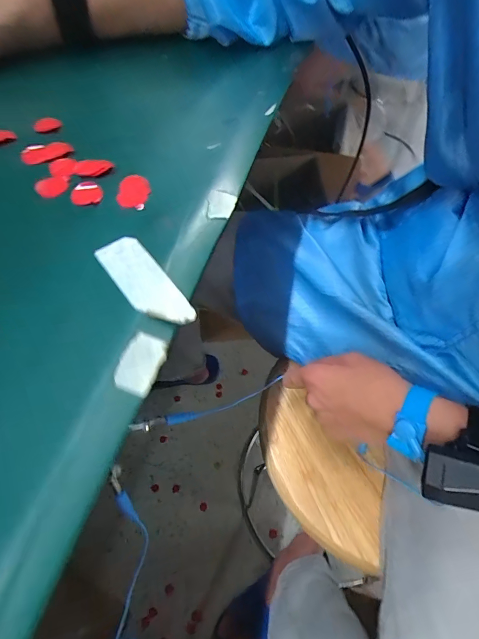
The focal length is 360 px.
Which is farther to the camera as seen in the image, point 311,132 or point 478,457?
point 311,132

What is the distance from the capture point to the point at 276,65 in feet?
0.920

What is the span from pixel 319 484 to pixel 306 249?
25.4cm

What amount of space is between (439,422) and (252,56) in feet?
1.070

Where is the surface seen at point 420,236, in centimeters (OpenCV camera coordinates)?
(15.6, -7.2, 30.8)

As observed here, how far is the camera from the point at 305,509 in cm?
37.2

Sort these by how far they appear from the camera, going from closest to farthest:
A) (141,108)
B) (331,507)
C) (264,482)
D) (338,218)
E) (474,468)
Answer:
(474,468)
(141,108)
(331,507)
(338,218)
(264,482)

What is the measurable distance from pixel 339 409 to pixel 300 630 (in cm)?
35.5

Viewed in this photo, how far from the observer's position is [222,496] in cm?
77.7

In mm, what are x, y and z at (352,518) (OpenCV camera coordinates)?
(116, 204, 365)

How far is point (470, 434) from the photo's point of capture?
0.251 metres

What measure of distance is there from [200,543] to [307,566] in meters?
0.239

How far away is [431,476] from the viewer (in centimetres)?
23.9

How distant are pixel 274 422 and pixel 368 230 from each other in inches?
9.53

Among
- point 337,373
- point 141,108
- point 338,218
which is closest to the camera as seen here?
point 141,108

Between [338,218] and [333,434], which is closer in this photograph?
[333,434]

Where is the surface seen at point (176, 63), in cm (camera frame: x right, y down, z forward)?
(-4.9, -20.1, 28.0)

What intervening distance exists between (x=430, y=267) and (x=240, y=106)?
18.8cm

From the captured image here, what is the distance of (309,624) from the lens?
0.465m

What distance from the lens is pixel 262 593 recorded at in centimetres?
67.4

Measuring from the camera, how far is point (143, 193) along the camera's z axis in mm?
194

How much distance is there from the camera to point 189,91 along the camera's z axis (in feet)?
0.871

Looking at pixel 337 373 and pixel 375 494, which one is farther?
pixel 375 494
